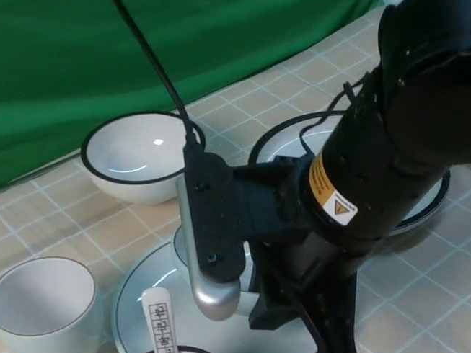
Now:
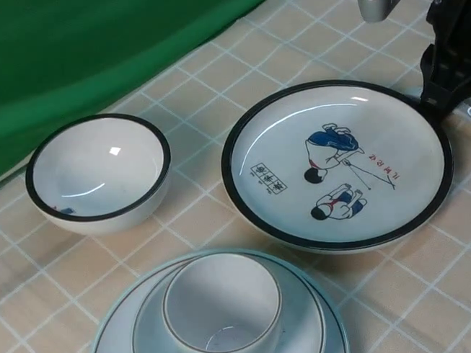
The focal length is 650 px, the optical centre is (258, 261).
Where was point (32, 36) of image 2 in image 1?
[103, 43]
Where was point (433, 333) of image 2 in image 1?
[421, 310]
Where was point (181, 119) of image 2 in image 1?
[216, 132]
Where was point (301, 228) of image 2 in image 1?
hidden
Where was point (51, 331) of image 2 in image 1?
hidden
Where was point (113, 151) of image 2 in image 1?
[157, 142]
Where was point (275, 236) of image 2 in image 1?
hidden
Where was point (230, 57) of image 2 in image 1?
[266, 90]
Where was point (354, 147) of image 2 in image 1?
hidden
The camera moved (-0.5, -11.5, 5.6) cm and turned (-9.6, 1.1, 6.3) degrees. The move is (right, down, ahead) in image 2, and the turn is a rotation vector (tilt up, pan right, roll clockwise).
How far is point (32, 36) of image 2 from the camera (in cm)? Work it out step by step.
In image 1: (103, 43)
Lens distortion: small
Without the rotation = (103, 43) rotated by (9.6, -1.1, -6.3) degrees = (47, -67)
Disparity in y = -67 - 36 = -103 px
Pixels from centre = -67 - 261 = -328 px
Depth = (focal length * move down - pixels from centre * move ahead) / disparity = (650 * (-11.5) - (-328) * 5.6) / (-103) = (-7475 - (-1836.8)) / (-103) = -5638.2 / (-103) = 54.7 cm
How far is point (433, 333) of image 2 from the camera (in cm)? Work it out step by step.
In image 1: (421, 310)
Lens distortion: small
Without the rotation = (421, 310) rotated by (9.6, -1.1, -6.3) degrees = (407, 184)
Disparity in y = 184 - 333 = -149 px
Pixels from centre = 184 - 261 = -77 px
Depth = (focal length * move down - pixels from centre * move ahead) / disparity = (650 * (-11.5) - (-77) * 5.6) / (-149) = (-7475 - (-431.2)) / (-149) = -7043.8 / (-149) = 47.3 cm
